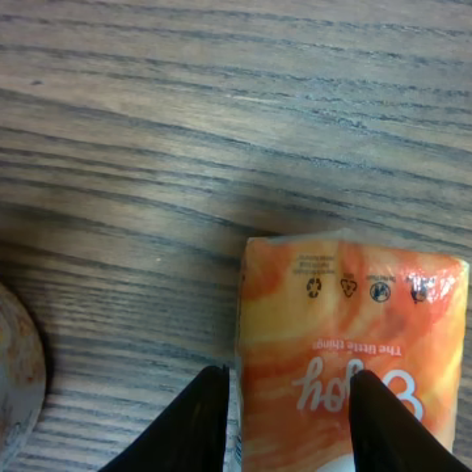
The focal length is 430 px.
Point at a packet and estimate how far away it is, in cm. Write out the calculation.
Position in the image: (353, 307)
Opposite edges: (236, 350), (460, 358)
Span in the image = sqrt((460 - 236)^2 + (358 - 350)^2) = 224 px
Actual span: about 5.0 cm
Depth = focal length * actual span / span in the image = 430 * 5.0 / 224 = 9.6 cm
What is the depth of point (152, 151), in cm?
11.8
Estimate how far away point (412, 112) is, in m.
0.118
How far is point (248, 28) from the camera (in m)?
0.117
